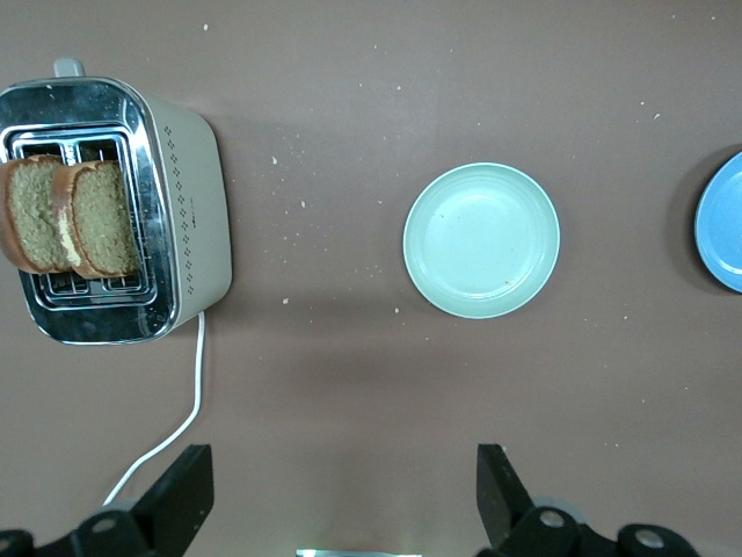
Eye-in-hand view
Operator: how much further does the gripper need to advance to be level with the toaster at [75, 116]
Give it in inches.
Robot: 9.7 inches
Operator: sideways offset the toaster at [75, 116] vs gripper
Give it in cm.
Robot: 25.4 centimetres left
